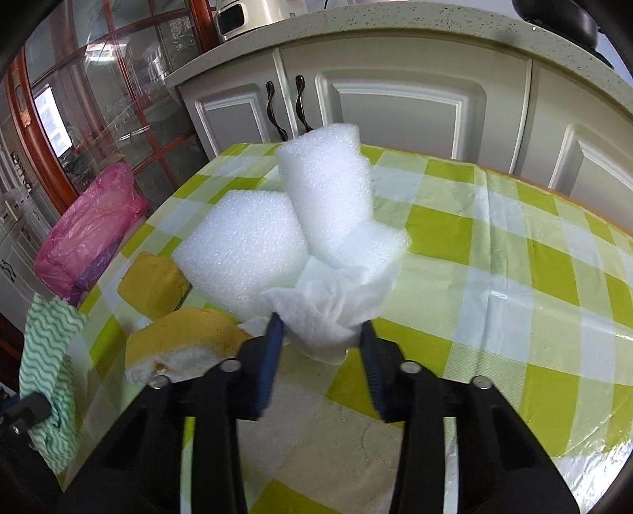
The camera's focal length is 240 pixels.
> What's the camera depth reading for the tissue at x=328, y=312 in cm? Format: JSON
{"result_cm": 11.5}
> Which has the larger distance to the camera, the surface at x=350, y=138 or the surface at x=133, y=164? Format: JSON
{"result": "surface at x=133, y=164"}
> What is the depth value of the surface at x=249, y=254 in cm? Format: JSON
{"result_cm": 11.9}
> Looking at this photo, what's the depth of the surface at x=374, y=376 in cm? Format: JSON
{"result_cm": 8.2}
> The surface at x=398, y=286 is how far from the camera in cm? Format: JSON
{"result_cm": 15.3}
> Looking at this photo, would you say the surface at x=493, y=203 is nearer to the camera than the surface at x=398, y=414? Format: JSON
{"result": false}
